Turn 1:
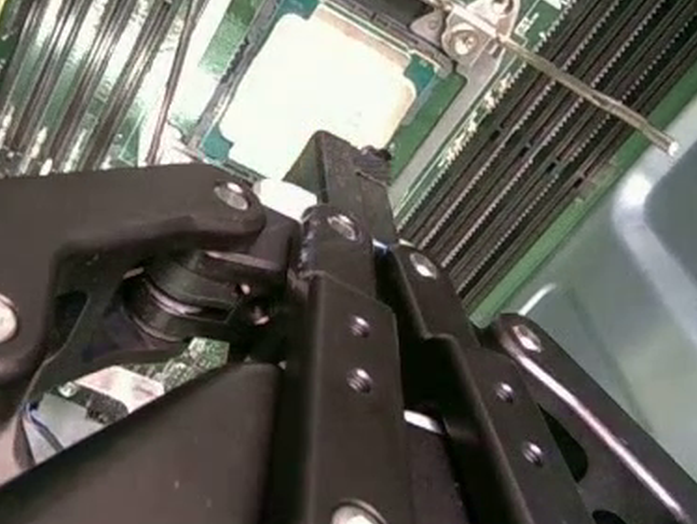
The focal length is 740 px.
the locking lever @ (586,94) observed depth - 200 mm
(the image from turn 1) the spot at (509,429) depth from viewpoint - 92 mm
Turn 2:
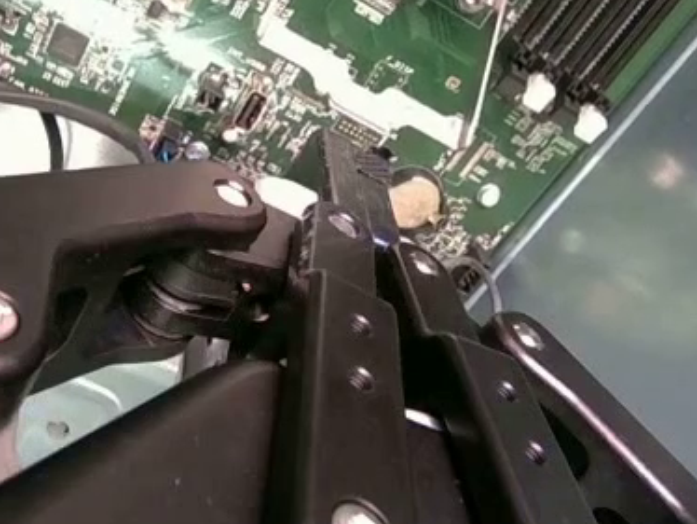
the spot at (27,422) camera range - 194 mm
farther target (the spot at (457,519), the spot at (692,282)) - The spot at (692,282)
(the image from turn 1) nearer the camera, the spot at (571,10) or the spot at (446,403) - The spot at (446,403)
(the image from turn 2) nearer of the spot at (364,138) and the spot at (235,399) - The spot at (235,399)
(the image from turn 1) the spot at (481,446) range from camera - 89 mm
